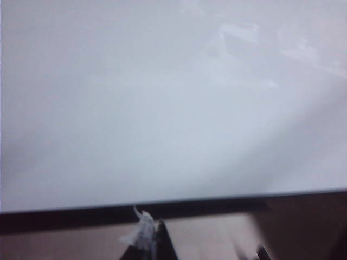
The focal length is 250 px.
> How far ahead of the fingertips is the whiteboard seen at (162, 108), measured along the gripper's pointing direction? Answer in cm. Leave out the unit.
24.8
